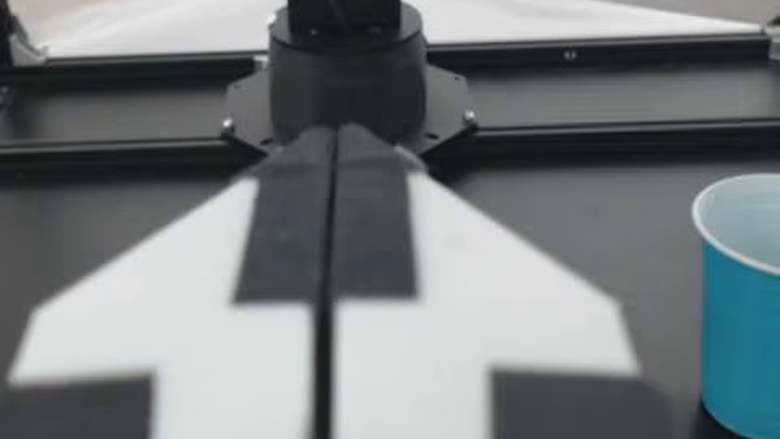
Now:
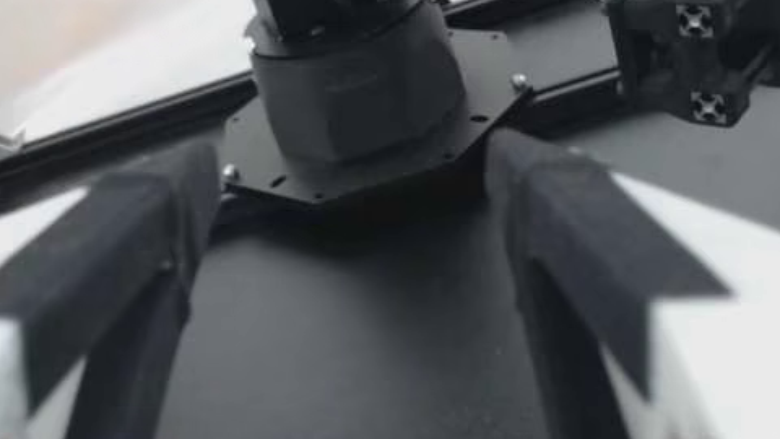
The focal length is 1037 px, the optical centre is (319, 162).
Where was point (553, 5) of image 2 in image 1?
[507, 67]
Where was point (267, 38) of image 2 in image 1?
[287, 27]
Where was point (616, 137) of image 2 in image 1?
[530, 177]
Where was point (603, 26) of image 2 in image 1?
[541, 94]
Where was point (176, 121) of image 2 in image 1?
[180, 74]
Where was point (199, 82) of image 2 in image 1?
[204, 48]
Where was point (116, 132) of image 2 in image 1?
[128, 69]
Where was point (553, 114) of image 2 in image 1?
[487, 149]
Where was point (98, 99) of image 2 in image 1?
[118, 39]
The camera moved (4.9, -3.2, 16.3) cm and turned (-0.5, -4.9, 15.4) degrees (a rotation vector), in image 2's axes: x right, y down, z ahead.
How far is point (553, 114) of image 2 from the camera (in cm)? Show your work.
Match in image 1: (487, 149)
Lens distortion: small
With the camera's turn undone = (487, 149) rotated by (0.5, 4.9, -15.4) degrees = (568, 83)
Shift in y = 83 - 114 = -31 px
Pixels from centre = 83 - 162 = -79 px
Depth = (focal length * move down - pixels from centre * move ahead) / shift = (1037 * (-3.2) - (-79) * 16.3) / (-31) = (-3318.4 - (-1287.7)) / (-31) = -2030.7 / (-31) = 65.5 cm
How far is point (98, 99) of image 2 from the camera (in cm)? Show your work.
Match in image 1: (118, 39)
Lens distortion: small
With the camera's turn undone = (118, 39) rotated by (0.5, 4.9, -15.4) degrees = (181, 77)
Shift in x = 181 - 98 = 83 px
Pixels from centre = 181 - 319 = -138 px
Depth = (focal length * move right - pixels from centre * move ahead) / shift = (1037 * 4.9 - (-138) * 16.3) / 83 = (5081.3 - (-2249.4)) / 83 = 7330.7 / 83 = 88.3 cm
